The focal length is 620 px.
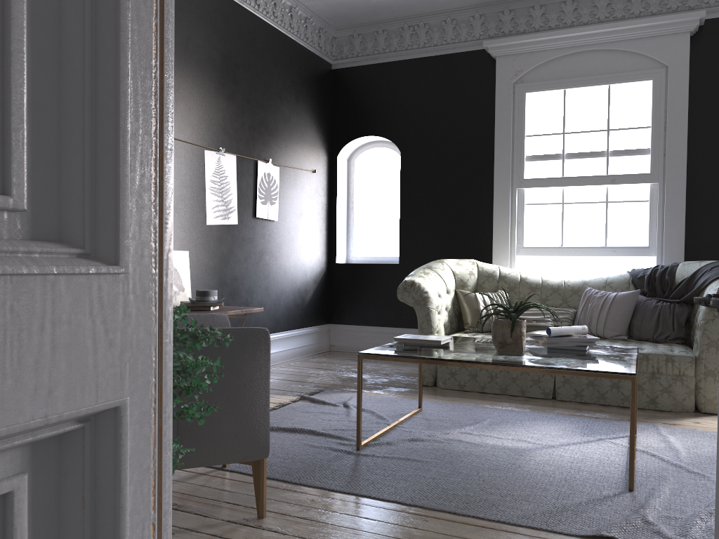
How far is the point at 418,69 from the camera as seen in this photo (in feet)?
23.6

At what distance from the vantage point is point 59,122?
73cm

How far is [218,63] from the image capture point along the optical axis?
18.5 feet

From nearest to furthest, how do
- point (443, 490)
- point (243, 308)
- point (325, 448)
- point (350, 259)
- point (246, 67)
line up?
point (443, 490)
point (325, 448)
point (243, 308)
point (246, 67)
point (350, 259)

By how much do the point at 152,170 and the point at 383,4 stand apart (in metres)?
6.66

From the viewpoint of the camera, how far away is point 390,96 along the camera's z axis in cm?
734

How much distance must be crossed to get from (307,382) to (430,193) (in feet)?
9.12

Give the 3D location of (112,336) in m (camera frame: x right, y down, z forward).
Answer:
(-0.30, 0.07, 0.76)

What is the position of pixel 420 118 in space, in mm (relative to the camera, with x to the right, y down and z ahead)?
(701, -1883, 7189)

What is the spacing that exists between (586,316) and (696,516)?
308cm

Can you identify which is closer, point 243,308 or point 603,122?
point 243,308

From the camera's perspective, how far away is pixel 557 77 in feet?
21.2

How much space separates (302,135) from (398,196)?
143 cm

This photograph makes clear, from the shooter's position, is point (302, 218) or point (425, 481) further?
point (302, 218)

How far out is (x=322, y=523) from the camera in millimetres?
2542

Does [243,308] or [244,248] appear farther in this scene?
[244,248]

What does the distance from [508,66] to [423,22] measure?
1161 mm

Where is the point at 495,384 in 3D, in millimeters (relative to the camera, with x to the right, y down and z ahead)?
(1131, 858, 5184)

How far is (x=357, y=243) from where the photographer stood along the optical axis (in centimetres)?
792

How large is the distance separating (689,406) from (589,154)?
9.30 feet

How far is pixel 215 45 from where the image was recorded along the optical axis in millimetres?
5593

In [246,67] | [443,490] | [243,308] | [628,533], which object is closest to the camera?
[628,533]

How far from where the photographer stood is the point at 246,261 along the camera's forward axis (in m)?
6.10
